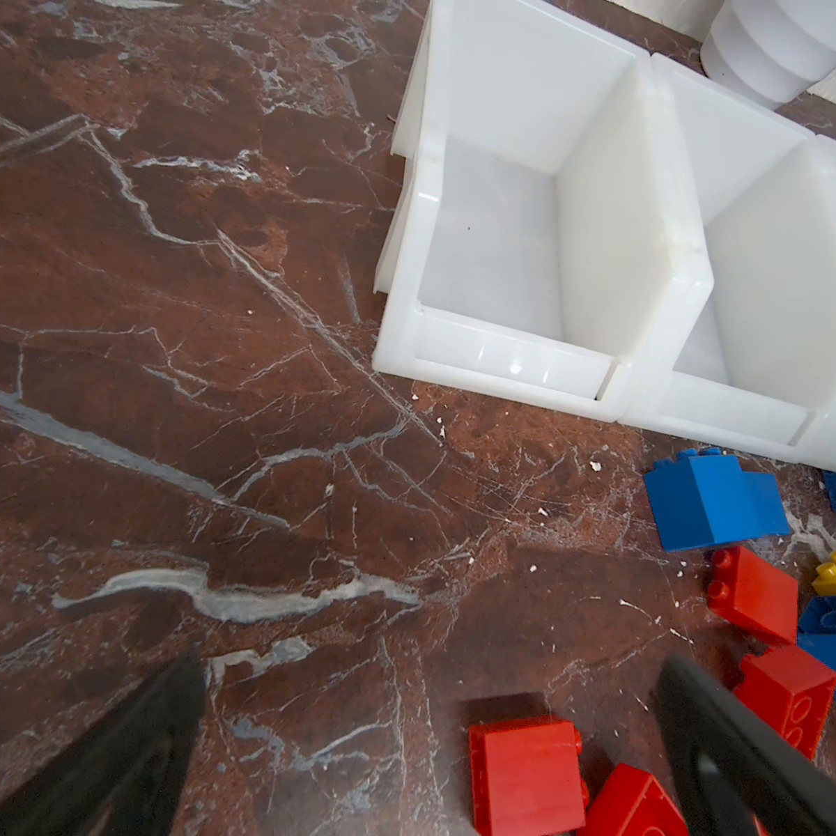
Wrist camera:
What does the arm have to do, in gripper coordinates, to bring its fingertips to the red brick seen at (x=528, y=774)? Go 0.038m to the right, 0.099m down and 0.037m forward.
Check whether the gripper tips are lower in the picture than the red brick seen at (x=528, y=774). No.
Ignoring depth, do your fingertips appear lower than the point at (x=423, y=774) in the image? No.
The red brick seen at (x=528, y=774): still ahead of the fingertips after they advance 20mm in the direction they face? yes
